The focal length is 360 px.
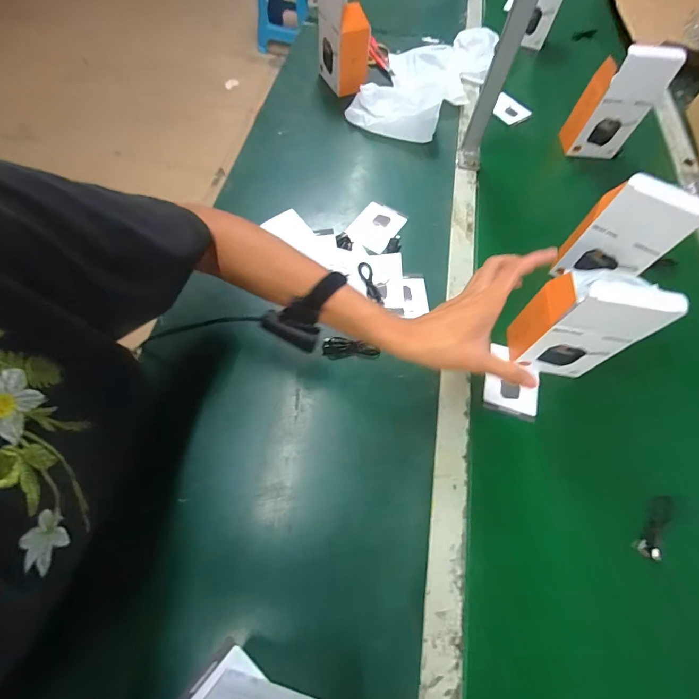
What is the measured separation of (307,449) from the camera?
0.43 m

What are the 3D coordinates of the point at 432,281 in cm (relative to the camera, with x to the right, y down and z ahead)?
(12.7, -10.4, 55.4)

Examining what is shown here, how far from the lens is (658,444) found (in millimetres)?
488

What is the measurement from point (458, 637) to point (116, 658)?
32.9 cm

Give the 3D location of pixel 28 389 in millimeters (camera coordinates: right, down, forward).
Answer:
(-177, 22, 200)

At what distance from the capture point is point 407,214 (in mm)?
607

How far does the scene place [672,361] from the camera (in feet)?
1.63

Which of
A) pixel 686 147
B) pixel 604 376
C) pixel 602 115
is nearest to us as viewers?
pixel 604 376

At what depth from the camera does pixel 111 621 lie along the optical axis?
0.36 meters

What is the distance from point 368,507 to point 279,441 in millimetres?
129

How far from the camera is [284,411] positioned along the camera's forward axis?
0.45 meters

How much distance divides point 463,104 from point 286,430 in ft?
2.33

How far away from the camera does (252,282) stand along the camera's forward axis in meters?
0.38

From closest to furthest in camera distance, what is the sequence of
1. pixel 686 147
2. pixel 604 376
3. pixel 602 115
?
pixel 604 376
pixel 602 115
pixel 686 147

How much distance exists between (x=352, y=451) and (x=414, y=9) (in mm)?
1330

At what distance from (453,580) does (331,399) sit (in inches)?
9.33

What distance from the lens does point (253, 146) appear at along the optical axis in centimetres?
67.2

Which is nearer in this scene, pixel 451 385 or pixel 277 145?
pixel 451 385

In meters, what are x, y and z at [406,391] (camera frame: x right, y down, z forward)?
(0.074, 0.054, 0.472)

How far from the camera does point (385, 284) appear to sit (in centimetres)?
53.4

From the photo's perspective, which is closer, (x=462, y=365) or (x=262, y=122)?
(x=462, y=365)

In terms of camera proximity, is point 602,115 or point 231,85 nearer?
point 602,115

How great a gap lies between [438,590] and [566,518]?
244mm
